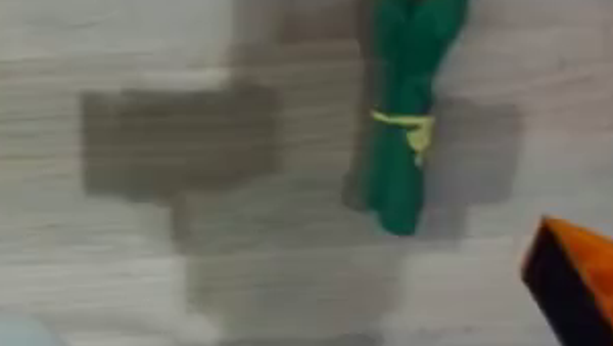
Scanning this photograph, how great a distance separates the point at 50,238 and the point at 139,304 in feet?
0.164

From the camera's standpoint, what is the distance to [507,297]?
0.353 meters

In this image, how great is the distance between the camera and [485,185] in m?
0.341

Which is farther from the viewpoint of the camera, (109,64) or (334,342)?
(334,342)

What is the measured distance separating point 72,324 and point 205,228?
0.075m

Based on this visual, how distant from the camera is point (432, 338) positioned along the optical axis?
35.1 centimetres

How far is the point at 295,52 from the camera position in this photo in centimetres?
31.7

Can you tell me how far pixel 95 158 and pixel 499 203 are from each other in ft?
0.580

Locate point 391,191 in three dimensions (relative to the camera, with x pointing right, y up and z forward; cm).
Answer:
(3.4, -0.8, 31.9)

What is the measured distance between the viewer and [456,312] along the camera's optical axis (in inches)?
13.79

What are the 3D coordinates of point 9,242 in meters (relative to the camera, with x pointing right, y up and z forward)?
(-0.130, -0.030, 0.311)

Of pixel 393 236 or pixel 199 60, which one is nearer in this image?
pixel 199 60

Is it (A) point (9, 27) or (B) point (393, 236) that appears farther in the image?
(B) point (393, 236)

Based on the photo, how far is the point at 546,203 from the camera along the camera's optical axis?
34.7 centimetres

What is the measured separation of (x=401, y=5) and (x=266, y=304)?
13.7 centimetres

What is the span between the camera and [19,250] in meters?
0.312

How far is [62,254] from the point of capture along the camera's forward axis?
316 mm

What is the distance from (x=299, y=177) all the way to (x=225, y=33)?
6.8 centimetres

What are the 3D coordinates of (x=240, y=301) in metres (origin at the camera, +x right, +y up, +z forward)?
(-0.030, -0.058, 0.333)

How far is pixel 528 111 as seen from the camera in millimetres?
338

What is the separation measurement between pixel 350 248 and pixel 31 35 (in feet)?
0.537
